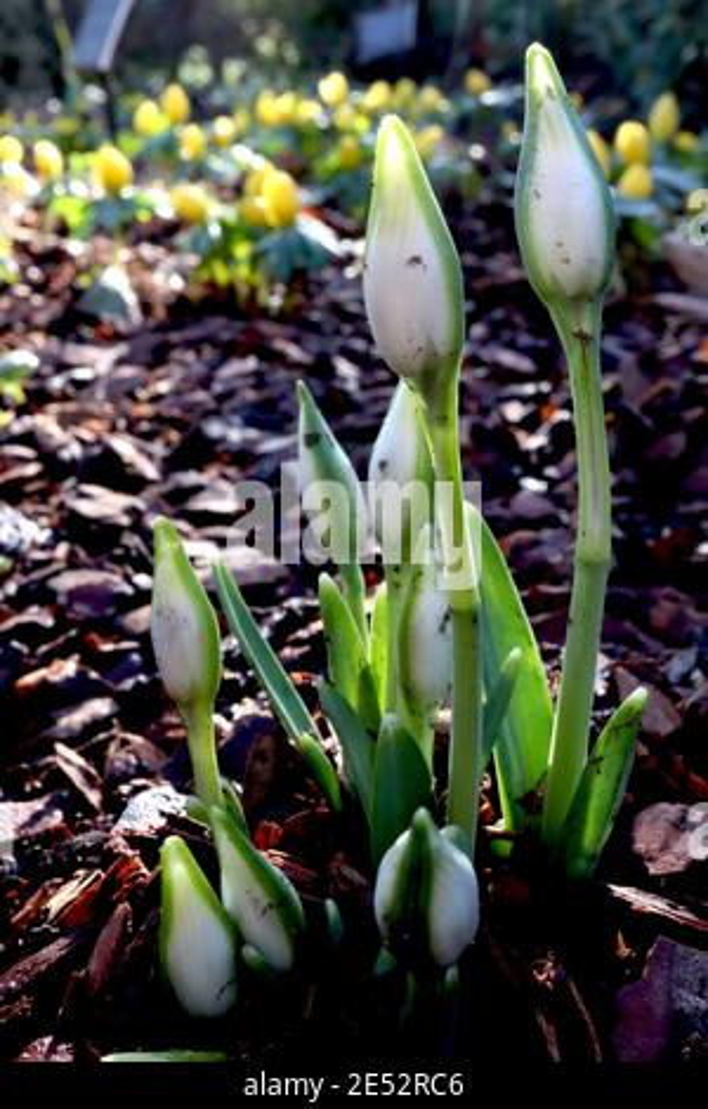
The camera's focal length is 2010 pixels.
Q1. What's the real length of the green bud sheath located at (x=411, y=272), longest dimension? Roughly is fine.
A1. 0.03 m.

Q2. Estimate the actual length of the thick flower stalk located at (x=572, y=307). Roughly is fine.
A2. 0.08 m.

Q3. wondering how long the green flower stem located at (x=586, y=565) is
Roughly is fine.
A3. 0.06 m.

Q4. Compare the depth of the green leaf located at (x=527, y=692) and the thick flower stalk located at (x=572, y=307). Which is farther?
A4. The green leaf.

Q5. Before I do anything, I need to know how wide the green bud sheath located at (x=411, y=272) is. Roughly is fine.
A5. 0.01 m.

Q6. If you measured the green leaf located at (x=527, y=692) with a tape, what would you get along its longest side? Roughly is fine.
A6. 0.04 m.

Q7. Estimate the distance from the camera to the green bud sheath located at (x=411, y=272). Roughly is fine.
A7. 0.21 m.

